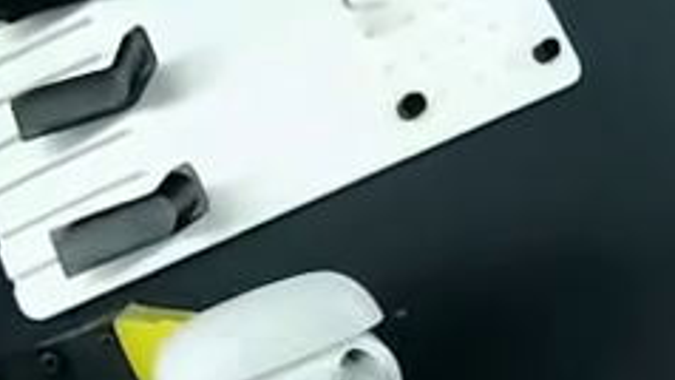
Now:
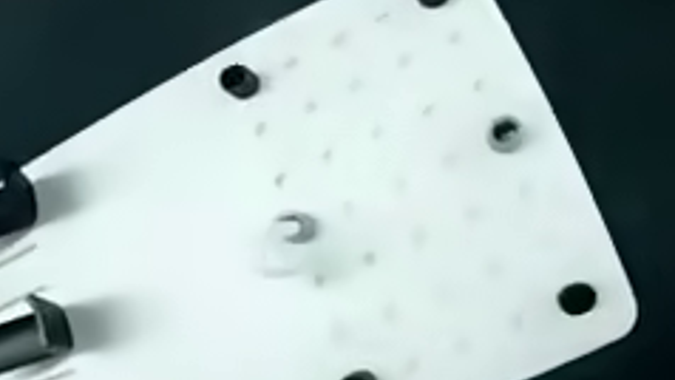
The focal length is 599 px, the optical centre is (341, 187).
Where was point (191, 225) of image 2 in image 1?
out of view
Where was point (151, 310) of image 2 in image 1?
[222, 60]
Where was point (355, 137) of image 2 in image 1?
out of view
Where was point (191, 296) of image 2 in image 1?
[263, 47]
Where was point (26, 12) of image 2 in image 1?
out of view
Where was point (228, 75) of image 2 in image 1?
out of view
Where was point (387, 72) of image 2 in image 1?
out of view
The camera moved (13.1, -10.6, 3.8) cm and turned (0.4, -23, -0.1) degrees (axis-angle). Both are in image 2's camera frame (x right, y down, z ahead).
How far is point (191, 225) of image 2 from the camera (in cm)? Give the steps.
Match in image 1: out of view, so can't triangulate
Estimated depth ≈ 22.9 cm
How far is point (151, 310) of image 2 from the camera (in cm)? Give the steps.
Match in image 1: (222, 60)
Lens distortion: too large to triangulate
Estimated depth ≈ 23.0 cm
